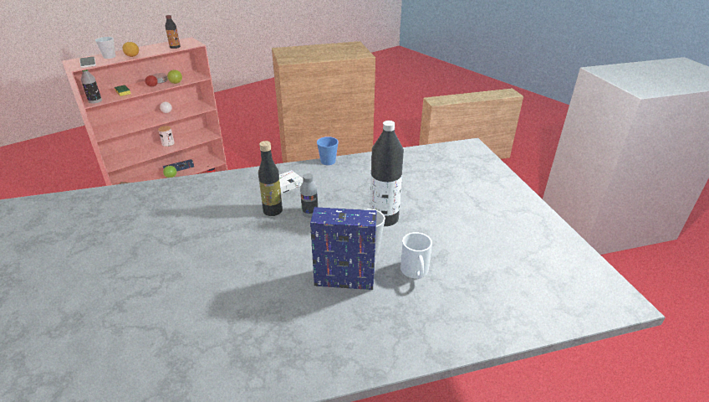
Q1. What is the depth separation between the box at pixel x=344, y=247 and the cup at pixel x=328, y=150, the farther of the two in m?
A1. Around 0.52 metres.

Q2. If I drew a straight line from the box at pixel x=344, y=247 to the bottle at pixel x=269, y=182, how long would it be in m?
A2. Around 0.37 metres.

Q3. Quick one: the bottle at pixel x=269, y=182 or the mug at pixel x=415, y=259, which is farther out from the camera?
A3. The bottle.

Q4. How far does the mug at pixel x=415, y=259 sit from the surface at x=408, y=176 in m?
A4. Around 0.50 metres.

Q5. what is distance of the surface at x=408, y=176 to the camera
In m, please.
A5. Around 1.60 metres.

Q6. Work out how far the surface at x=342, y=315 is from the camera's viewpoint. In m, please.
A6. Around 1.10 metres.

